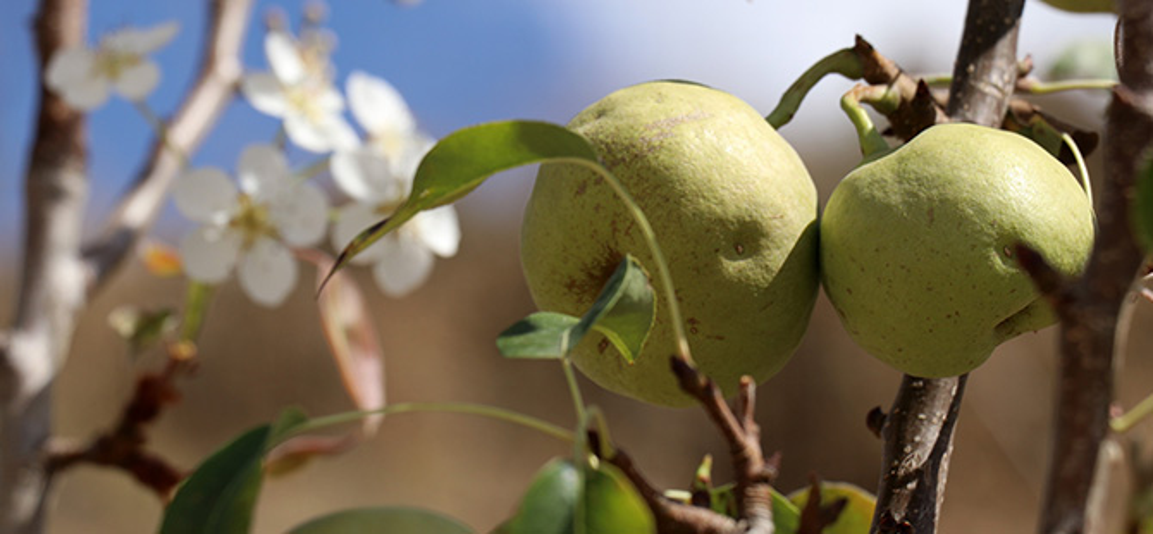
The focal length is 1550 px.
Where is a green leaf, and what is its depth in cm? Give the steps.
Position in the image: (474, 169)
Edges: (329, 273), (563, 128)
Span in the image = sqrt((563 - 329)**2 + (273 - 128)**2) = 275 px
Real span ~ 4.9 cm
Distance = focal length * real span / span in the image = 1550 * 4.9 / 275 = 27.6 cm
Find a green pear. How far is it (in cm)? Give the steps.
Position in the image: (697, 229)
Edges: (608, 99), (756, 378)
Span in the image = sqrt((756 - 608)**2 + (378 - 99)**2) = 316 px
Real span ~ 6.4 cm
Distance = focal length * real span / span in the image = 1550 * 6.4 / 316 = 31.4 cm
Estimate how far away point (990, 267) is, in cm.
29.7
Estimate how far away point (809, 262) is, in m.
0.32
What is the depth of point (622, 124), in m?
0.32
